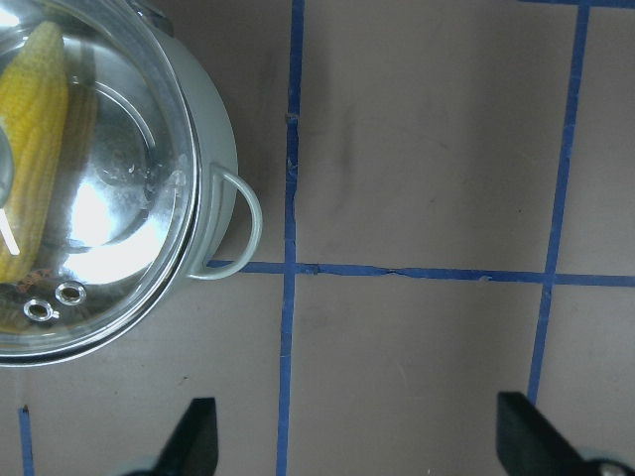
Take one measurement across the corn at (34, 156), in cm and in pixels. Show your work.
Actual size ≈ 15.6 cm
Edges: (34, 30), (34, 260)
Apparent size = 260 - 30 = 230 px
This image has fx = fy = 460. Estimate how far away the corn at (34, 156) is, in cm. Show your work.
Depth = focal length × actual size / apparent size = 460 × 15.6 / 230 = 31.2 cm
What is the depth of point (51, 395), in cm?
42.3
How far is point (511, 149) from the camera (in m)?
0.397
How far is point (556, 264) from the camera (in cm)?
41.7
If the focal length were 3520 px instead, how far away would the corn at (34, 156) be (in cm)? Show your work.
Depth = focal length × actual size / apparent size = 3520 × 15.6 / 230 = 238.7 cm
